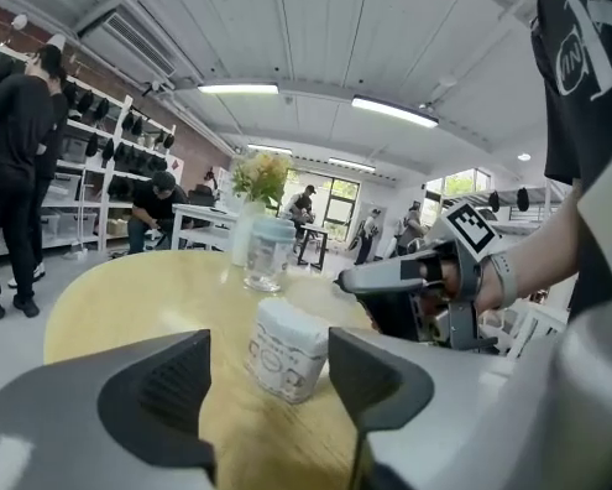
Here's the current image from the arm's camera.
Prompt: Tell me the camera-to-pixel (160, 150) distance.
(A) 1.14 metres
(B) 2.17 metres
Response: (B)

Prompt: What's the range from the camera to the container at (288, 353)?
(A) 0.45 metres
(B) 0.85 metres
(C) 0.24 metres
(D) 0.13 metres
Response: (D)

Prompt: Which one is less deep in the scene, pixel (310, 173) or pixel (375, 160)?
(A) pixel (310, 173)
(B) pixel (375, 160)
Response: (B)

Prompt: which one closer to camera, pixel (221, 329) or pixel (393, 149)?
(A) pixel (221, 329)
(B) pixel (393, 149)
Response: (A)

